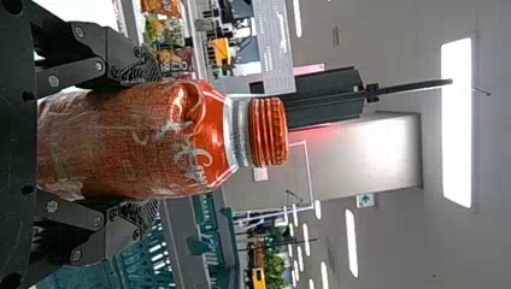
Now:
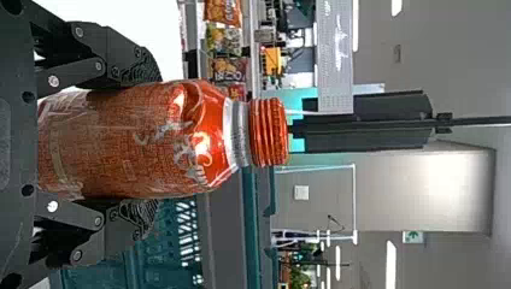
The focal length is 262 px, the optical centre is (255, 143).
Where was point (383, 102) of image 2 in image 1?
[321, 80]
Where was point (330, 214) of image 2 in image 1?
[288, 189]
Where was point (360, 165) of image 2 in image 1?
[310, 140]
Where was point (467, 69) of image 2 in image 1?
[392, 46]
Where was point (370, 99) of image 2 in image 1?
[309, 78]
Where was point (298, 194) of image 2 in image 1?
[257, 176]
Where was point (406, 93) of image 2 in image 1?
[340, 69]
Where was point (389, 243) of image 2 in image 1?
[348, 212]
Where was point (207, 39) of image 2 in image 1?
[149, 31]
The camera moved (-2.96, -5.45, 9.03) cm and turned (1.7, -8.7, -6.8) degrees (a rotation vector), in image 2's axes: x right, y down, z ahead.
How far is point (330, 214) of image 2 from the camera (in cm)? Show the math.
Match in image 1: (288, 189)
Lens distortion: small
With the camera's turn undone = (288, 189) rotated by (-1.7, 8.7, 6.8) degrees = (323, 205)
Shift in y = 205 - 214 = -9 px, too small to triangulate
Depth ≈ 229.5 cm
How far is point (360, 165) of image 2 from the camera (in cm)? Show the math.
Match in image 1: (310, 140)
Lens distortion: small
With the camera's turn undone = (310, 140) rotated by (-1.7, 8.7, 6.8) degrees = (353, 157)
Shift in y = 157 - 165 = -8 px, too small to triangulate
Depth ≈ 221.5 cm
